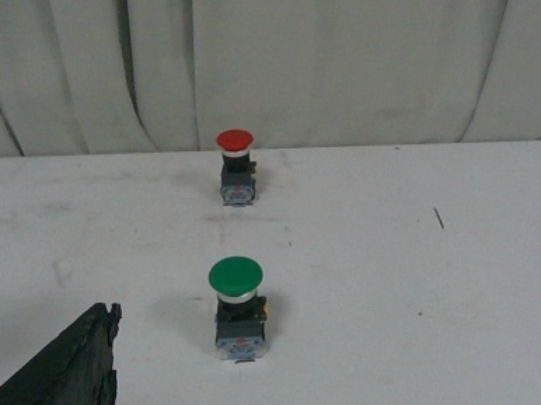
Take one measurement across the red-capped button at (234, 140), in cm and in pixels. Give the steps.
Actual size ≈ 3.8 cm
Edges: (216, 140), (252, 140)
Size in the image = 252 − 216 = 36 px
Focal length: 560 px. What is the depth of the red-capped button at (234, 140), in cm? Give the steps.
Distance = focal length × actual size / size in the image = 560 × 3.8 / 36 = 59.1 cm
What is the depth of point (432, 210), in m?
0.589
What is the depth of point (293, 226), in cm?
57.0
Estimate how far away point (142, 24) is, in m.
0.601
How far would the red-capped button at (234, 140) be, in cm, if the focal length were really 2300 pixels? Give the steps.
Distance = focal length × actual size / size in the image = 2300 × 3.8 / 36 = 242.8 cm
